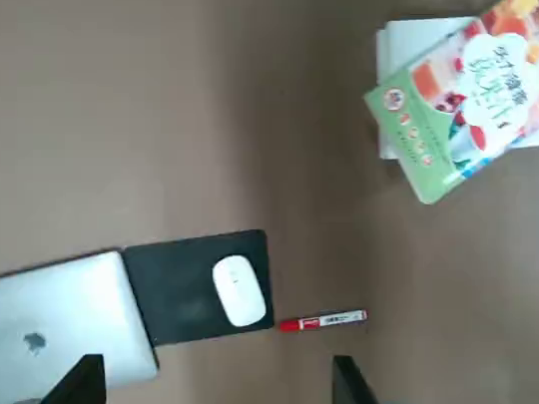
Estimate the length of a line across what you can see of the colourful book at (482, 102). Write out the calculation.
Real span ~ 17.4 cm
Edges: (439, 40), (511, 143)
Apparent span = sqrt((511 - 439)**2 + (143 - 40)**2) = 126 px
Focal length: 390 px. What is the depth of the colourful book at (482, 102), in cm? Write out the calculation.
Depth = focal length * real span / apparent span = 390 * 17.4 / 126 = 53.9 cm
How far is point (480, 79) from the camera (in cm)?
50.6
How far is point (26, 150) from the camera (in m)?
0.51
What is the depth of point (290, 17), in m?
0.51
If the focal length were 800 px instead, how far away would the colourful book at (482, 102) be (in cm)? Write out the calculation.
Depth = focal length * real span / apparent span = 800 * 17.4 / 126 = 110.5 cm
